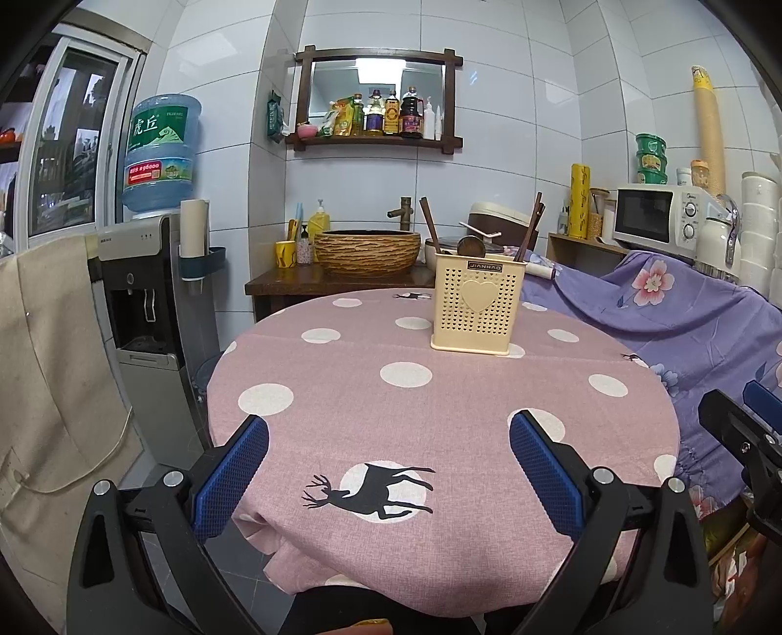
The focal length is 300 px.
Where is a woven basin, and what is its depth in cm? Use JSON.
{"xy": [351, 252], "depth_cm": 90.6}
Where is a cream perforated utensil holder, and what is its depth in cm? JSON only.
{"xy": [476, 292], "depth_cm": 43.8}
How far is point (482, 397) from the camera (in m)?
0.358
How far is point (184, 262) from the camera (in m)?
0.692
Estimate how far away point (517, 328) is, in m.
0.588
